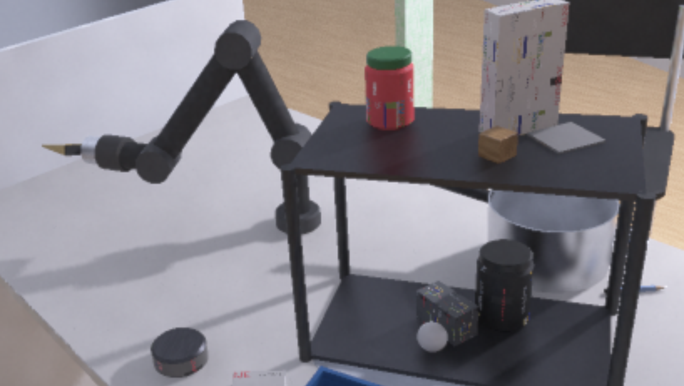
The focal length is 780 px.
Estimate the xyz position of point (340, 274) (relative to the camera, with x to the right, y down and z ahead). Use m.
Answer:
(-0.004, 0.141, 1.336)

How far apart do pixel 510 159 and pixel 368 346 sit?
363mm

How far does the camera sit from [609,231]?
1.26 m

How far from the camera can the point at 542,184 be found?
933mm

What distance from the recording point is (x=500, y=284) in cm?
114.3

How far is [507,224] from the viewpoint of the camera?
126.8cm

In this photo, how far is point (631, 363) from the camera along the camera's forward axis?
113.4 centimetres

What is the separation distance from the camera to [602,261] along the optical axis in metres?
1.29

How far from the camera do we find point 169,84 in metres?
1.96

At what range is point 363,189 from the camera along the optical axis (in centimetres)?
162.5

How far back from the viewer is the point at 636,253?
92.7cm

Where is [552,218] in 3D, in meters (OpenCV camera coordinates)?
(0.370, 0.046, 1.435)

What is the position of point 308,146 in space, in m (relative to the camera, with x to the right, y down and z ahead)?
(-0.047, -0.063, 1.063)
